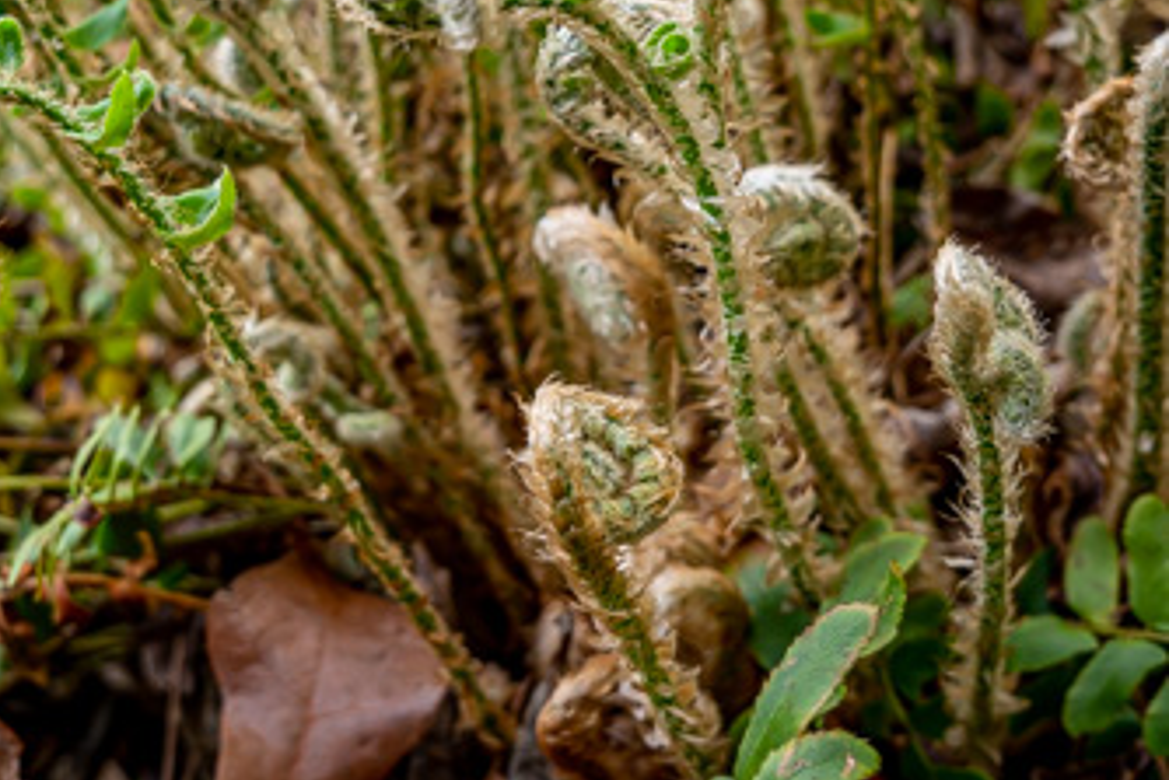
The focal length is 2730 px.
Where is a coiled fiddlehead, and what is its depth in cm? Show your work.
Pixel: (992, 463)
Opposite edges: (985, 264), (988, 757)
Apparent span = √((988 - 985)² + (757 - 264)²) = 493 px
Real span ≈ 9.0 cm
Depth = focal length · real span / apparent span = 2730 · 9.0 / 493 = 49.8 cm
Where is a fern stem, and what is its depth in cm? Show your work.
Pixel: (285, 414)
Opposite edges: (26, 85), (509, 736)
Apparent span = √((509 - 26)² + (736 - 85)²) = 811 px
Real span ≈ 16.5 cm
Depth = focal length · real span / apparent span = 2730 · 16.5 / 811 = 55.5 cm
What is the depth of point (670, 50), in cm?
47.8
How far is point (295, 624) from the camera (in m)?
0.643
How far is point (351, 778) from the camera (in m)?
0.622
